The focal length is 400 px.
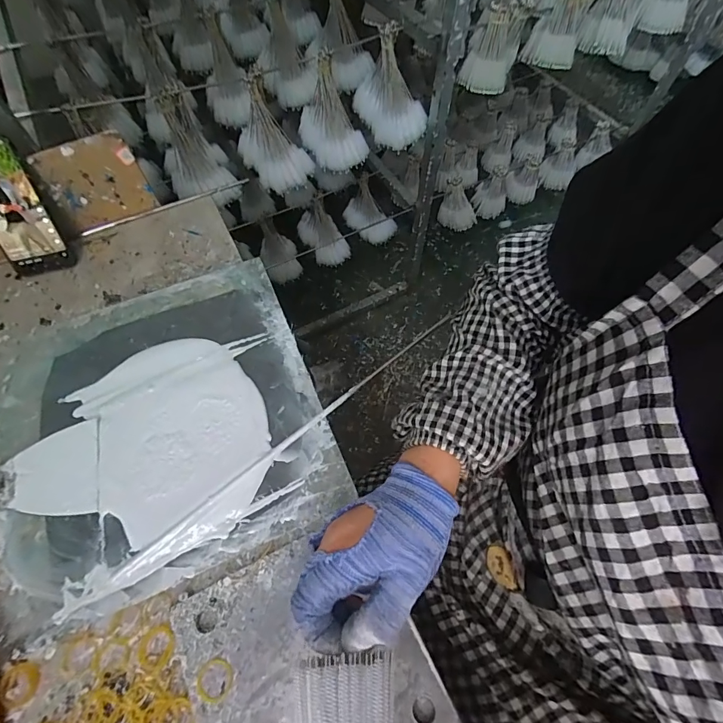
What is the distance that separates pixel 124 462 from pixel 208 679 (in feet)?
0.711

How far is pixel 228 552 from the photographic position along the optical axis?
38.3 cm

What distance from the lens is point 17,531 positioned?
0.392 metres

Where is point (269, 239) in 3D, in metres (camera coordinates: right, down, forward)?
(-0.254, -0.336, 1.105)

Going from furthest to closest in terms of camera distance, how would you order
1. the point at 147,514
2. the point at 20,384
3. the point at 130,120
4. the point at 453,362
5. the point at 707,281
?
the point at 130,120 > the point at 20,384 > the point at 147,514 > the point at 453,362 > the point at 707,281

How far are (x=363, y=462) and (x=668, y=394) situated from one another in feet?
3.156

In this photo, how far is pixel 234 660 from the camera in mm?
342

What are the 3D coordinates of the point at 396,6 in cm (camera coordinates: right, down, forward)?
(7.0, -69.8, 78.9)

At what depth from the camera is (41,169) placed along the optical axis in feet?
1.628

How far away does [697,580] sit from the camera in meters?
0.204

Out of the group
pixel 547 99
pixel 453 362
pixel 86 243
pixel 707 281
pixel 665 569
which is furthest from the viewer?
pixel 547 99

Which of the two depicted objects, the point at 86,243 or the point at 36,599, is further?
the point at 86,243

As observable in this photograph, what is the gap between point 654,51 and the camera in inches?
62.94

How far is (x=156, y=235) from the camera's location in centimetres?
57.6

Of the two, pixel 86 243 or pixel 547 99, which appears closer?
pixel 86 243

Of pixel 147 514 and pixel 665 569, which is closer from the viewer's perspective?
pixel 665 569

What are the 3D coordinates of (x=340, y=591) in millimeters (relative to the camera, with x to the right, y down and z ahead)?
(-13, 145, 253)

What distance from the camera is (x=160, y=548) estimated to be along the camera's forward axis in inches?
15.02

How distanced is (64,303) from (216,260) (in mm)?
197

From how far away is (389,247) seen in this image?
144.3 cm

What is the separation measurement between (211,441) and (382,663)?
0.270m

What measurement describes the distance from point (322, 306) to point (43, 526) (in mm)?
1010

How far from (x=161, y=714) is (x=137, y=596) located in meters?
0.093
